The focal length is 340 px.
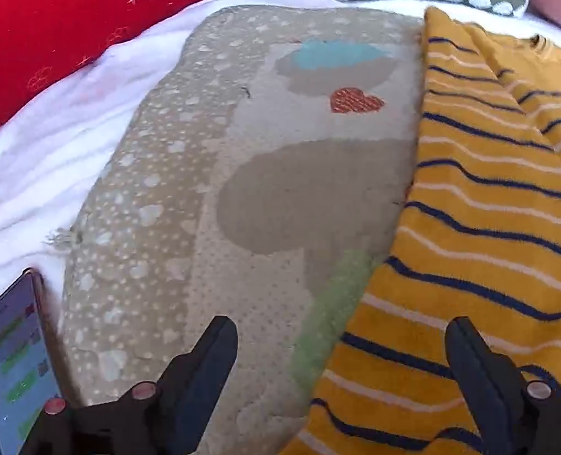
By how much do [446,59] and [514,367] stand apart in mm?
266

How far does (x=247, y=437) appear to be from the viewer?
0.405ft

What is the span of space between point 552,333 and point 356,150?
0.544 ft

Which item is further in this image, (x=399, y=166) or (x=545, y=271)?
(x=399, y=166)

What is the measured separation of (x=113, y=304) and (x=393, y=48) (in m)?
0.35

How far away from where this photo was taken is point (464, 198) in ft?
0.55

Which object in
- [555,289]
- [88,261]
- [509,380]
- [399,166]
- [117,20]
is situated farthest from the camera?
[117,20]

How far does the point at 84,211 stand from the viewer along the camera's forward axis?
0.21 m

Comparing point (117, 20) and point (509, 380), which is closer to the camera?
point (509, 380)

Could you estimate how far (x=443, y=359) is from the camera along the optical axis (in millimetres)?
122

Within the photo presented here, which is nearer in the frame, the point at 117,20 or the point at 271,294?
the point at 271,294

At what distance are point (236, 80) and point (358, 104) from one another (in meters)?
0.12

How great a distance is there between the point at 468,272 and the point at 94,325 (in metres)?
0.20

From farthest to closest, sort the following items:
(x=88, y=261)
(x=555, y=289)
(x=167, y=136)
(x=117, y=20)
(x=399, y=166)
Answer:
(x=117, y=20) > (x=167, y=136) > (x=399, y=166) > (x=88, y=261) > (x=555, y=289)

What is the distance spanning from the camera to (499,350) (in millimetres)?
119

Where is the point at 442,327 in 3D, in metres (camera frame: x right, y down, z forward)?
(0.068, 0.044, 0.129)

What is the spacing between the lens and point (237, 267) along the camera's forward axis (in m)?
0.18

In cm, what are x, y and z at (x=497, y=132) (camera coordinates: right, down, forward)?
(14.5, -6.7, 19.0)

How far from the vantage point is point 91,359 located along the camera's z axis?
0.15 meters

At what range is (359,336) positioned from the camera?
0.14 m

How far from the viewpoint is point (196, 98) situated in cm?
27.5

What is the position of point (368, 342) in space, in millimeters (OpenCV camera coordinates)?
(36, 49, 134)

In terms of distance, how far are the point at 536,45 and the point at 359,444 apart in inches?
18.76
